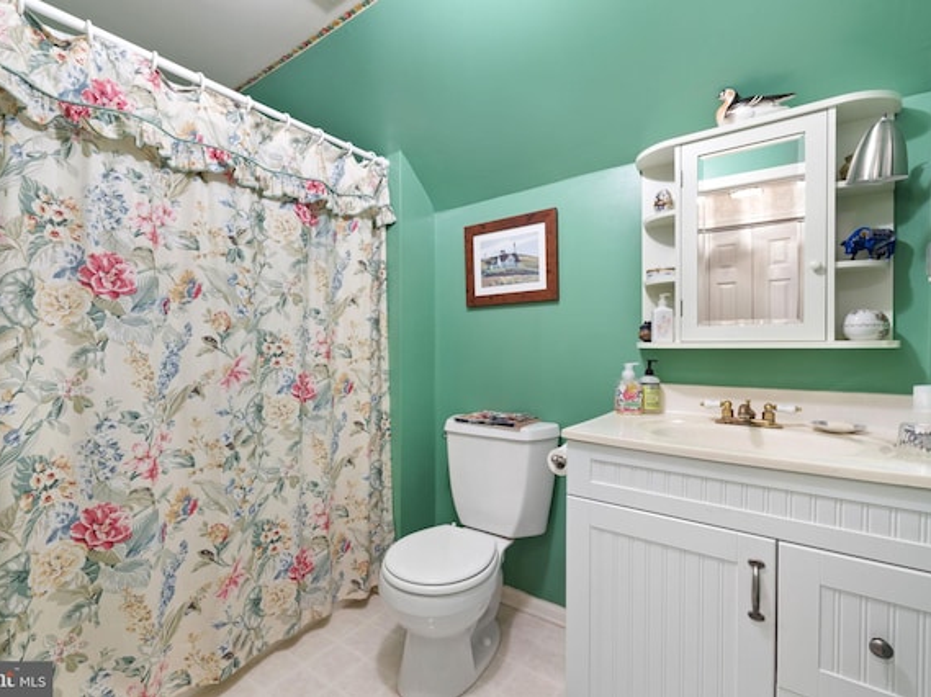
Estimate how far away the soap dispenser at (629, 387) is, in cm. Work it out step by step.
Endpoints: (628, 362), (628, 413)
True size: about 17.7 cm
Size in pixels = 413 - 362 = 51 px
Focal length: about 440 px
Distance = focal length * true size / size in pixels = 440 * 17.7 / 51 = 152.7 cm
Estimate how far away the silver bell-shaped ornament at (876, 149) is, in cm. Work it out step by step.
Endpoints: (884, 115), (884, 180)
True size: about 16.5 cm
Size in pixels = 180 - 115 = 65 px
Distance = focal length * true size / size in pixels = 440 * 16.5 / 65 = 111.7 cm
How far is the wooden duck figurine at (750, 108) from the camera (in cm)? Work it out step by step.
Endpoints: (714, 114), (794, 94)
True size: about 24.2 cm
Size in pixels = sqrt((794 - 714)^2 + (114 - 94)^2) = 82 px
Distance = focal length * true size / size in pixels = 440 * 24.2 / 82 = 129.9 cm
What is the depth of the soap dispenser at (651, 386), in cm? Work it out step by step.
Endpoints: (650, 359), (652, 414)
True size: about 18.7 cm
Size in pixels = sqrt((652 - 650)^2 + (414 - 359)^2) = 55 px
Distance = focal length * true size / size in pixels = 440 * 18.7 / 55 = 149.6 cm
